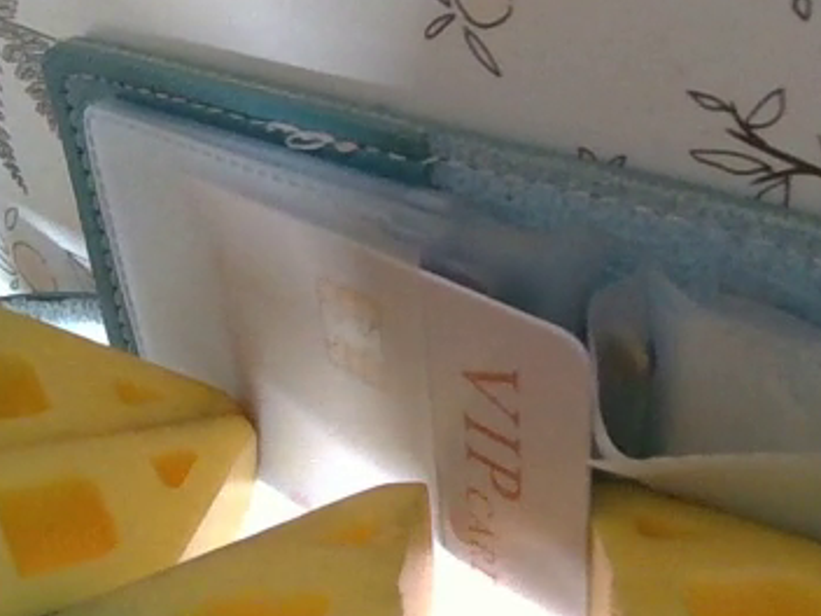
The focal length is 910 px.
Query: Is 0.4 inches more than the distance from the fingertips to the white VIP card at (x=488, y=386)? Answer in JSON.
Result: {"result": false}
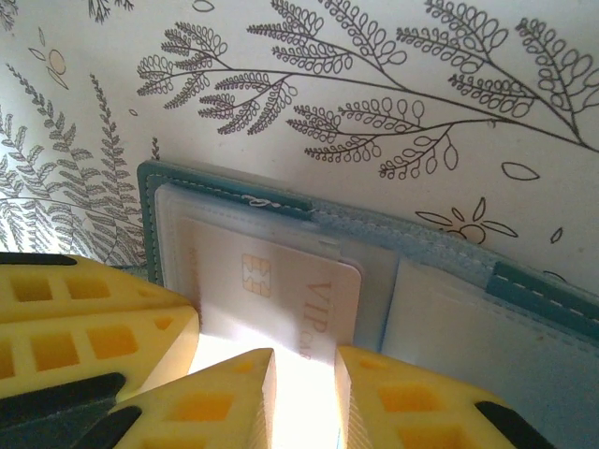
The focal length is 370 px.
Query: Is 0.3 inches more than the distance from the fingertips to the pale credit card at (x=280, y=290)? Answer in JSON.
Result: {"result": false}
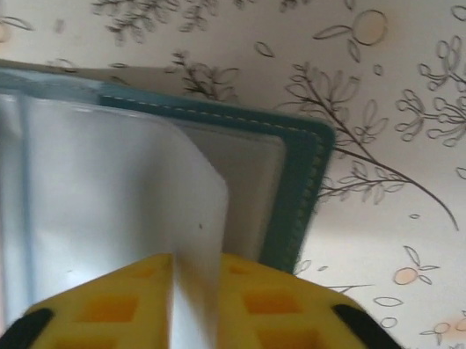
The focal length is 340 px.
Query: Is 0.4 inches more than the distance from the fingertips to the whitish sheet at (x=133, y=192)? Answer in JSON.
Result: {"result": false}
